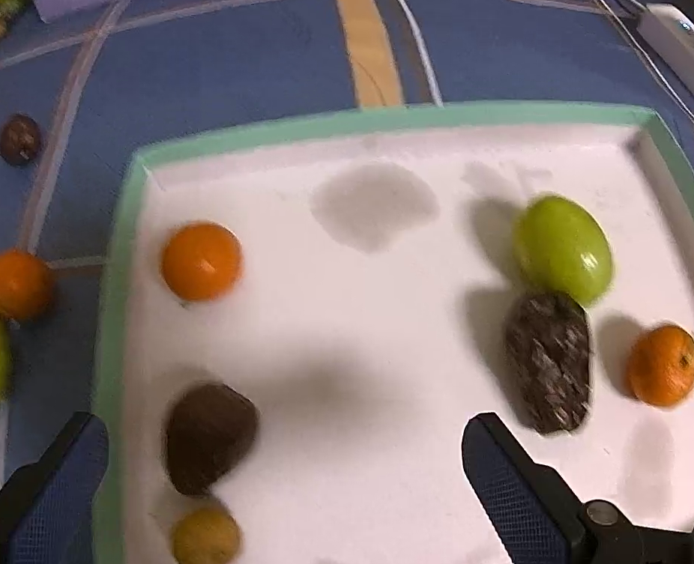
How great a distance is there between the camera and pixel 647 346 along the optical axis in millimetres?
158

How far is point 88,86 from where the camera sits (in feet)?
0.865

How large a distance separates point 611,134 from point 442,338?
0.159 m

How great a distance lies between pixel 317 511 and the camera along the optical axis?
6.14 inches

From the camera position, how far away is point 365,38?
0.261 metres

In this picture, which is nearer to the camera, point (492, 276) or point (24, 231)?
point (492, 276)

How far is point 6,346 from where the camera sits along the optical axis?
17.1 cm

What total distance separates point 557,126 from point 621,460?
0.538 ft

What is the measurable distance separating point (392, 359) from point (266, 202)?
9.5 centimetres

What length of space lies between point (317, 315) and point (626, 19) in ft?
1.210

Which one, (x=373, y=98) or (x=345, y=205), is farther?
(x=373, y=98)

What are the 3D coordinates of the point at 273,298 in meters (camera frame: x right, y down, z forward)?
(-0.031, 0.007, 0.193)

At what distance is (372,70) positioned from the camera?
248 mm

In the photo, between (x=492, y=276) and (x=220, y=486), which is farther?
(x=492, y=276)

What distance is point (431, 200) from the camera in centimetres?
21.2

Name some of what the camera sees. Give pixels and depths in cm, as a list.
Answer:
- green fruit (563, 249): 16.4 cm
- wrinkled brown fruit (547, 364): 15.1 cm
- white tray (119, 374): 16.1 cm
- dark fruit (208, 437): 14.2 cm
- orange (663, 364): 15.0 cm

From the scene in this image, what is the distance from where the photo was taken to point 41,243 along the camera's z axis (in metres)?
0.212

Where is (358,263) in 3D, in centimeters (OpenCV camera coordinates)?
(0.5, -0.8, 19.9)
